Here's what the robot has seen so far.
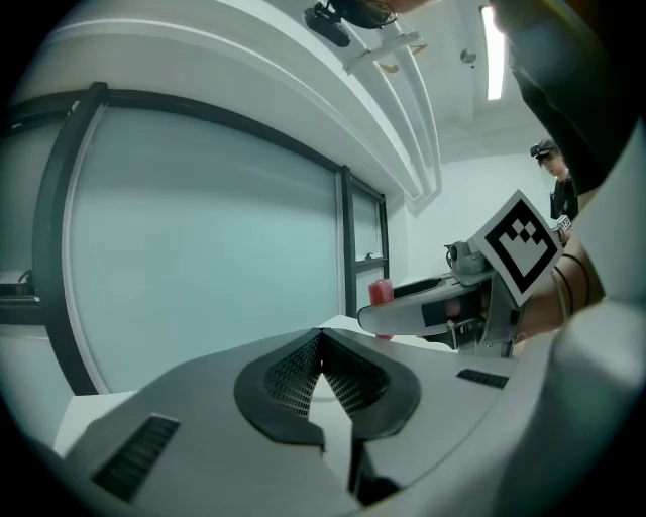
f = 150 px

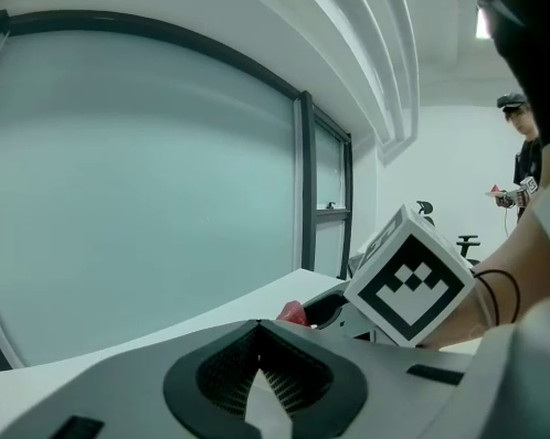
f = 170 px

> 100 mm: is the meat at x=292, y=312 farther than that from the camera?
Yes
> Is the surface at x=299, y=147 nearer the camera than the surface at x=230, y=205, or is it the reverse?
The surface at x=230, y=205
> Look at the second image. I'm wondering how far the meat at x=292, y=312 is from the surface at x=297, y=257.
1042 mm
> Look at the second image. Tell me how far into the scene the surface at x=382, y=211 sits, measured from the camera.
2220 mm
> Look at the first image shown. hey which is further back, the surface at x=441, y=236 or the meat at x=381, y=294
The surface at x=441, y=236
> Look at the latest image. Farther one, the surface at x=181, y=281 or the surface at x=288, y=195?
The surface at x=288, y=195
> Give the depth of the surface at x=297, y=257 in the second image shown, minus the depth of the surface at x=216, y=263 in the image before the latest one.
599 mm
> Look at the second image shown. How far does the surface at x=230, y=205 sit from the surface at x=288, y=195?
457 mm
